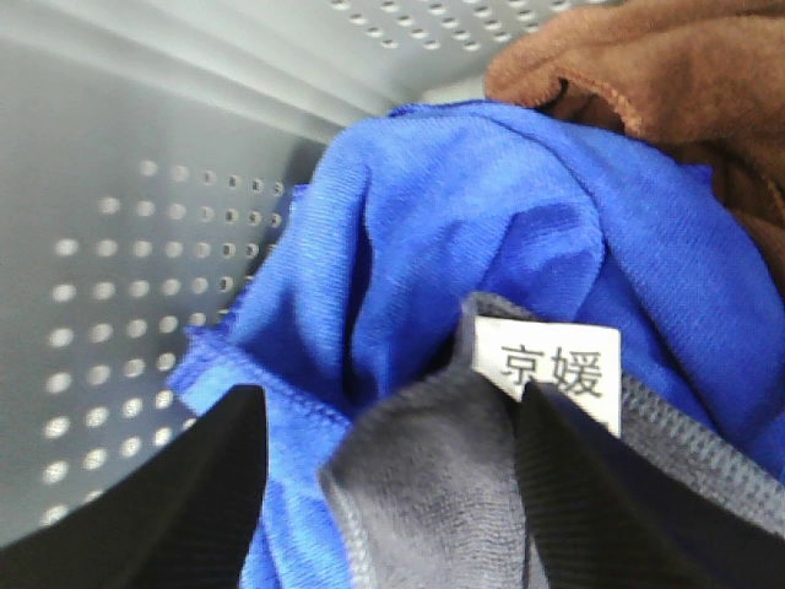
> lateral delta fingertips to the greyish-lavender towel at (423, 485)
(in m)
right: 0.008 m
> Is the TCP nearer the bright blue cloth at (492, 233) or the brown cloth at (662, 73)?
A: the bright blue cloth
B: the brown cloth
A: the bright blue cloth
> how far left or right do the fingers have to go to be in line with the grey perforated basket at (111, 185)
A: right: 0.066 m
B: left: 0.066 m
B: left: 0.066 m
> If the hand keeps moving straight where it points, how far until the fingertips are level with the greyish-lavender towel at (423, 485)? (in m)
0.009 m
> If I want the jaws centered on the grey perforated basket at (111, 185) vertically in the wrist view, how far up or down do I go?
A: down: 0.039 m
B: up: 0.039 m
B: up: 0.039 m
